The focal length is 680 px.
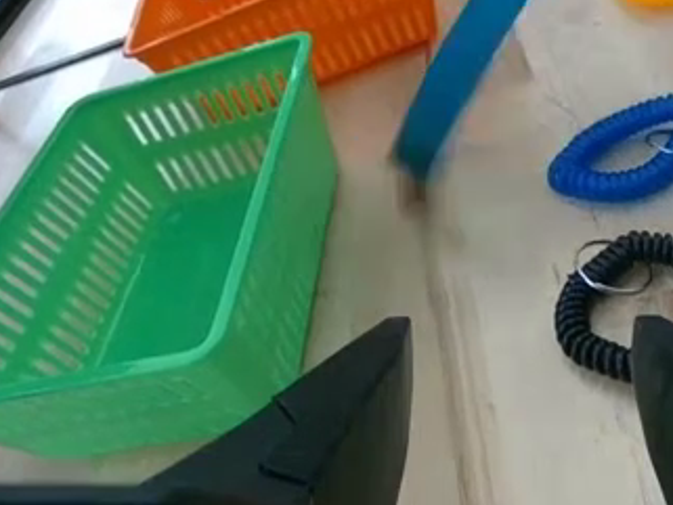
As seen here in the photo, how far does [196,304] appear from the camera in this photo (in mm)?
274

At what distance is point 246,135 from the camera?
0.30m

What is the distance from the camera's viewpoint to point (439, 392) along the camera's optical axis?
0.20 meters

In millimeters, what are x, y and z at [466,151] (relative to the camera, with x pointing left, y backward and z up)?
(-53, -270, 41)

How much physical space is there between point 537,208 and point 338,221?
81mm

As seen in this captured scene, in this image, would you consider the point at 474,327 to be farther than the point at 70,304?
No

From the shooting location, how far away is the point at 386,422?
3.35 inches

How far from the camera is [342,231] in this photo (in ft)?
0.89

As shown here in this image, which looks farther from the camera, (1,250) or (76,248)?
(76,248)

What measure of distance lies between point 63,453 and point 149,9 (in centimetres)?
22.1

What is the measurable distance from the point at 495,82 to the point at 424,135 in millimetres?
66

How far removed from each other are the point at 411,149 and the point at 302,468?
0.676 feet

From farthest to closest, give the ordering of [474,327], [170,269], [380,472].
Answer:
[170,269], [474,327], [380,472]

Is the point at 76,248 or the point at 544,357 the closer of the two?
the point at 544,357

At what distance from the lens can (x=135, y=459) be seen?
0.783 ft

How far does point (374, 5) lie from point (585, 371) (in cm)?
20.1

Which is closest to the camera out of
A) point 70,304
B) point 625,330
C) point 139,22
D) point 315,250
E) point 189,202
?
point 625,330

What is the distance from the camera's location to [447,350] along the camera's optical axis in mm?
211

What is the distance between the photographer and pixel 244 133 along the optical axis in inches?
11.77

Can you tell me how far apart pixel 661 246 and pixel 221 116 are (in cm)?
18.8

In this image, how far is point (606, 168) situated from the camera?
0.23 metres

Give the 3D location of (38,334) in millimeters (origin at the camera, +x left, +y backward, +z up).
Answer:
(101, -261, -28)

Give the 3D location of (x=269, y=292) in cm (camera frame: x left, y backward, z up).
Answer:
(1.8, -20.8, -1.2)
